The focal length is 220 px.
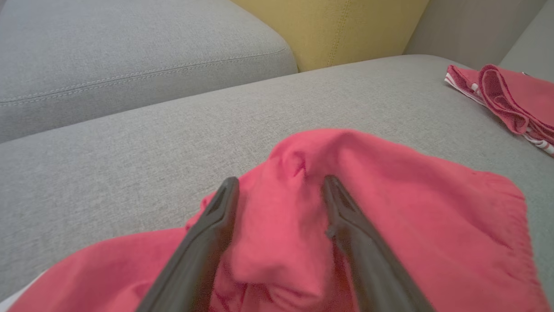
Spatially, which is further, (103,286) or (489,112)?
(489,112)

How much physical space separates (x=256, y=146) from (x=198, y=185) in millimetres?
59

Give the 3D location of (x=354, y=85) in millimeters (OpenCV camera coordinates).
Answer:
(105, -96, 302)

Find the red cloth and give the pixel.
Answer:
(398, 208)

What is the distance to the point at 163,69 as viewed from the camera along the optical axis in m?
0.363

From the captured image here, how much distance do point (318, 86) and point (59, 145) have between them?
10.71 inches

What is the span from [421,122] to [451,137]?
0.033 metres

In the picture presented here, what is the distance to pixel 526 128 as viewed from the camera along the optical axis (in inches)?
9.95

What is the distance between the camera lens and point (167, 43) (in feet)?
1.257

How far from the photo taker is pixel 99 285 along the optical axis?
0.314ft

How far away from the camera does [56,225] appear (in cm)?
12.8

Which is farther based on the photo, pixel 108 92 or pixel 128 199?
pixel 108 92

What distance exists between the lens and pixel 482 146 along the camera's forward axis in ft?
0.747

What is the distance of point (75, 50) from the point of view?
32.9cm

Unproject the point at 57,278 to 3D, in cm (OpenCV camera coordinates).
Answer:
(-9.7, 5.4, 9.1)

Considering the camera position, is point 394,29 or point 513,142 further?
point 394,29

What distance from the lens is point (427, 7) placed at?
1.819 feet

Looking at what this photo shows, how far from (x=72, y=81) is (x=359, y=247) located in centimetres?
41.8
